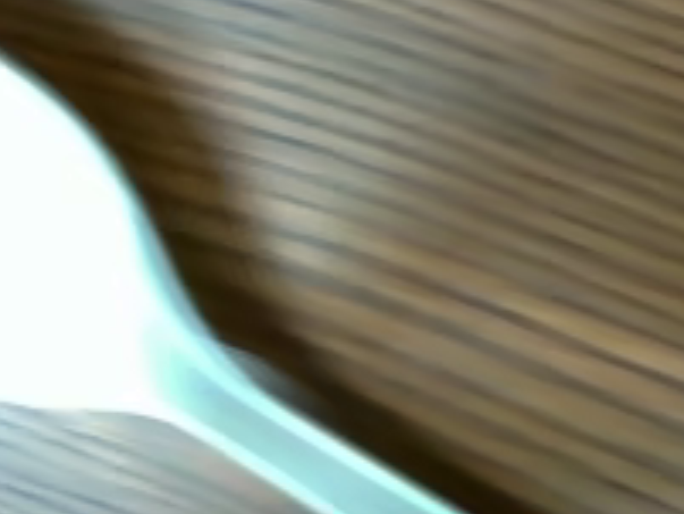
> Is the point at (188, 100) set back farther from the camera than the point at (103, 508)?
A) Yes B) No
B
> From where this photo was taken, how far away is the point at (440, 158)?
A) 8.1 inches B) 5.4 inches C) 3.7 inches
C
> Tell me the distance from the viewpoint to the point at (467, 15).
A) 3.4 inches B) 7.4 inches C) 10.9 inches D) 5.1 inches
A
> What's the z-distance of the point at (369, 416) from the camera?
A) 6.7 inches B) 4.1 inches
B
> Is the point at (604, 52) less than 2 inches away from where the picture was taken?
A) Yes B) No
B
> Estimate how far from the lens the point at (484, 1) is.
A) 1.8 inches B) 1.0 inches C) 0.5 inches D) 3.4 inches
D
